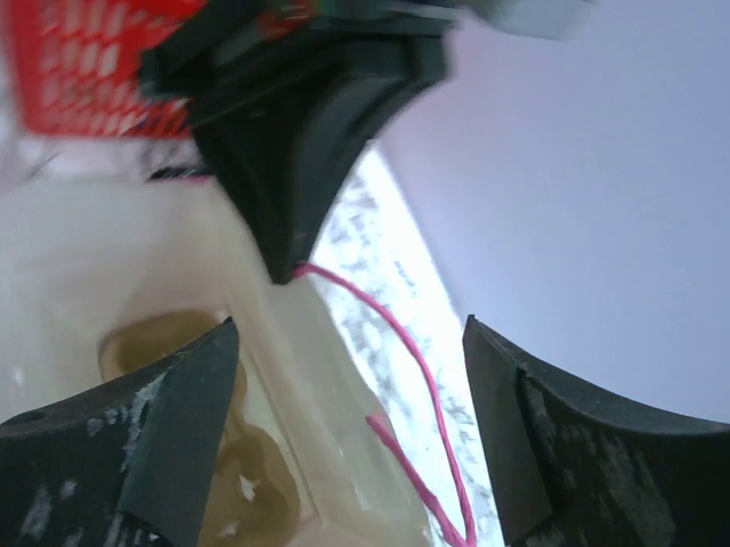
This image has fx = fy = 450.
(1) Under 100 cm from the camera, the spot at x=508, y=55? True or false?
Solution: true
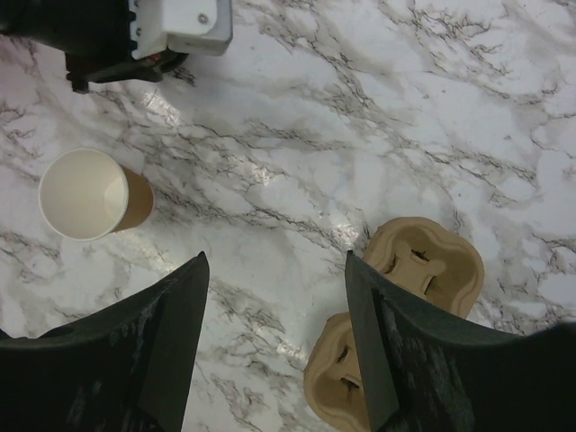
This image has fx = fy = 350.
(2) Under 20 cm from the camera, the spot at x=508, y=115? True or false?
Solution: false
